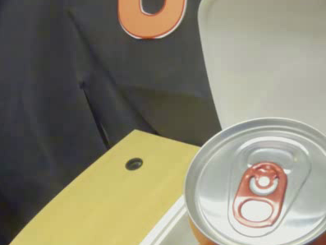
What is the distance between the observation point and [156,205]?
579 mm

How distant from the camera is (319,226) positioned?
0.07m

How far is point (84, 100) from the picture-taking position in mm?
1039

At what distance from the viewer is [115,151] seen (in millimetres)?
851

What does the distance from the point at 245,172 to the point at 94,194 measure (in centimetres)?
65.1

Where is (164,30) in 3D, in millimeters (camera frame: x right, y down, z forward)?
(-13, -250, 635)

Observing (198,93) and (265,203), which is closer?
(265,203)

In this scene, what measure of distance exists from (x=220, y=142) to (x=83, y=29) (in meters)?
0.92

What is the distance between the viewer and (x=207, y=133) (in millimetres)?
699

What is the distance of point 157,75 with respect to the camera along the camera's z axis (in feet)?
2.37

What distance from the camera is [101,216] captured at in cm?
59.8

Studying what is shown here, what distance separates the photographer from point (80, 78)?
102.5 cm

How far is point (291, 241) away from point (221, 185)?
0.04 metres

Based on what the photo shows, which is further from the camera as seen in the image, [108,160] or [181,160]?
[108,160]

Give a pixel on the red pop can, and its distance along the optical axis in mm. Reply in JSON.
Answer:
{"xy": [270, 195], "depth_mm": 88}

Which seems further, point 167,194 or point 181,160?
point 181,160

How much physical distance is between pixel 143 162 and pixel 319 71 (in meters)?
0.64

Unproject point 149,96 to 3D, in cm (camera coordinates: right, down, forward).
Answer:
(-4.1, -8.4, 78.6)
